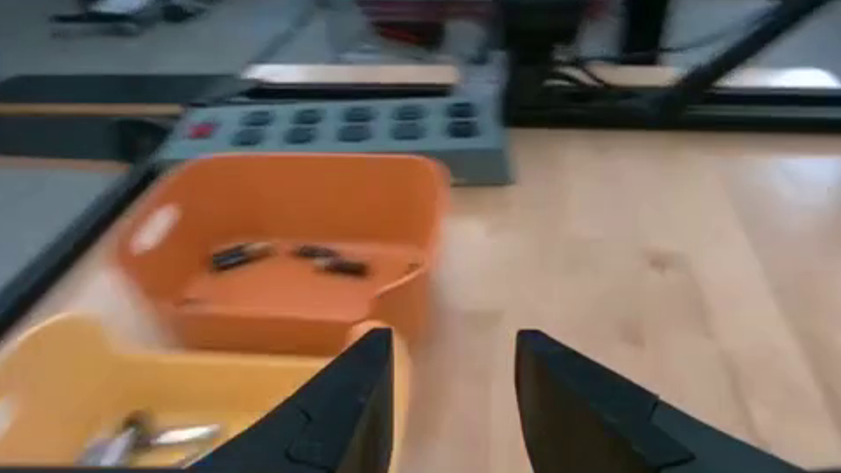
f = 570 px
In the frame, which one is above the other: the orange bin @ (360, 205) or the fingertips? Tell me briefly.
In the frame, the orange bin @ (360, 205) is above the fingertips.
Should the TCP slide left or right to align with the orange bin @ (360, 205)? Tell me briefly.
Easy: left.
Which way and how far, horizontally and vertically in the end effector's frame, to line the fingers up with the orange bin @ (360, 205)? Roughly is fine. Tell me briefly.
You'd move 5 cm to the left and 6 cm down.
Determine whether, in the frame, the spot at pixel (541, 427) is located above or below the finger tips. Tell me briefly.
The spot at pixel (541, 427) appears below the finger tips in the frame.
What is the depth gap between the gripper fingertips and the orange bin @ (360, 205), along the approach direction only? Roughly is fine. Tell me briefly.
32 cm ahead.
